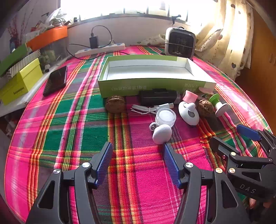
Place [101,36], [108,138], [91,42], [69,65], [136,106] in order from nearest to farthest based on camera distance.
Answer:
[108,138] < [136,106] < [69,65] < [91,42] < [101,36]

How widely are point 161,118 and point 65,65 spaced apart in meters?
0.47

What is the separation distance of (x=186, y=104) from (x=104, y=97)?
0.442ft

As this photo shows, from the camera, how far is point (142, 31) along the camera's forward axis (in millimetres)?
490

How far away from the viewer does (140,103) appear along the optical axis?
17.5 cm

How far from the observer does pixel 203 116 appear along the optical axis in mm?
157

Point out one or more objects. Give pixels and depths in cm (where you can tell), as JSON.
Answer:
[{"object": "black case", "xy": [157, 97], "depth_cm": 16.0}, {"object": "small clear jar", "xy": [165, 117]}, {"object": "shallow green box", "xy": [155, 86], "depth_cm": 17.4}, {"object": "green-and-white spool", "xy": [218, 105], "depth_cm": 14.8}, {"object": "small heater", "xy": [180, 42], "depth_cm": 29.8}, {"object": "white cable", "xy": [152, 109]}]

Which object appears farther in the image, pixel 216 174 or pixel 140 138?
pixel 140 138

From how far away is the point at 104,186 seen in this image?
0.299 feet

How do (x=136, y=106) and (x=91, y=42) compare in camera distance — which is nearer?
(x=136, y=106)

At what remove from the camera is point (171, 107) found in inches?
6.03

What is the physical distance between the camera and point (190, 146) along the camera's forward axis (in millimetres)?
124

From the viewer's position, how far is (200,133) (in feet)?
0.45

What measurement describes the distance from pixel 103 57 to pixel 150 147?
378 mm

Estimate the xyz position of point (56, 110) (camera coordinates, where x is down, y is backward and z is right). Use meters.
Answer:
(-0.014, -0.165, -0.160)

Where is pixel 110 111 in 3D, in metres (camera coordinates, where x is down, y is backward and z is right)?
(-0.009, -0.152, -0.040)

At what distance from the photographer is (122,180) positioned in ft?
0.32

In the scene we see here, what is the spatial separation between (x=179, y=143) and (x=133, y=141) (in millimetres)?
59
